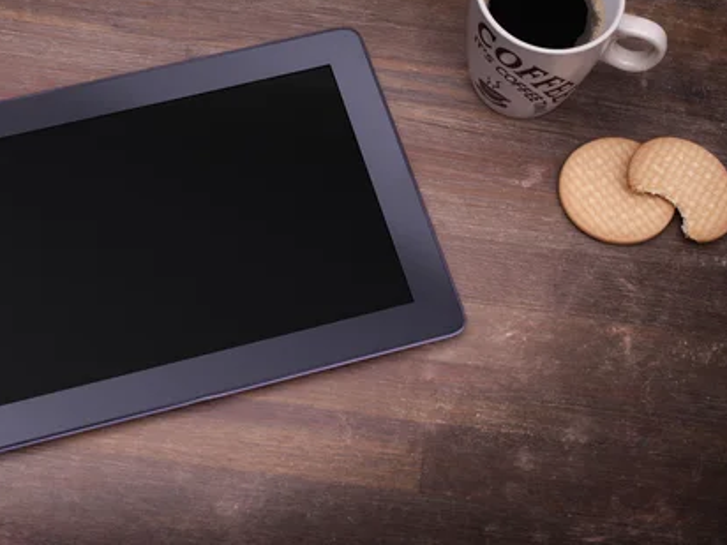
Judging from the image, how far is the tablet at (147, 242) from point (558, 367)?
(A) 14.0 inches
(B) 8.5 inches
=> (B)
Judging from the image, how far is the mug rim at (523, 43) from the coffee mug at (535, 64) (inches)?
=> 0.6 inches
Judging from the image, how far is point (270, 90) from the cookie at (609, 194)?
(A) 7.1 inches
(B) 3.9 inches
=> (A)
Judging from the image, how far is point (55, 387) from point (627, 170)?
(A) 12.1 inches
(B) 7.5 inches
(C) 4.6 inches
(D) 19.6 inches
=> (A)
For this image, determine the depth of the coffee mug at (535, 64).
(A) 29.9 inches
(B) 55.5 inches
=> (A)
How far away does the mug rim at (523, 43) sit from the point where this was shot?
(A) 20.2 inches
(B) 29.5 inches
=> (B)
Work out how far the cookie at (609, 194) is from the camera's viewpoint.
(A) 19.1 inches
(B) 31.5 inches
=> (B)
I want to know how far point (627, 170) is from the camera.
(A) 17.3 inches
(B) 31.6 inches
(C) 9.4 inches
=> (B)
